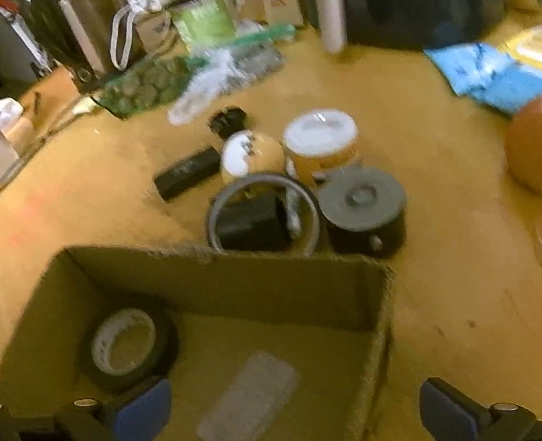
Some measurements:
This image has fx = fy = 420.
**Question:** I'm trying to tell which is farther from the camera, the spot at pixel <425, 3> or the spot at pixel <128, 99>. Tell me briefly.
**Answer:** Farther: the spot at pixel <128, 99>

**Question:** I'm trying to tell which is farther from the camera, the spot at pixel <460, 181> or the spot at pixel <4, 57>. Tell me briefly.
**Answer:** Farther: the spot at pixel <4, 57>

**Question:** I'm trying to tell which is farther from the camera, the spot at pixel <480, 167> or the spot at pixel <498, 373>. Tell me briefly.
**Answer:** Farther: the spot at pixel <480, 167>

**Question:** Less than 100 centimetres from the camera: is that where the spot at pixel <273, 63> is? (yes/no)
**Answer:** yes

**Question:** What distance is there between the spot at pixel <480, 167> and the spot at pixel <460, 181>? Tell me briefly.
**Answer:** Close to 2.7 centimetres.

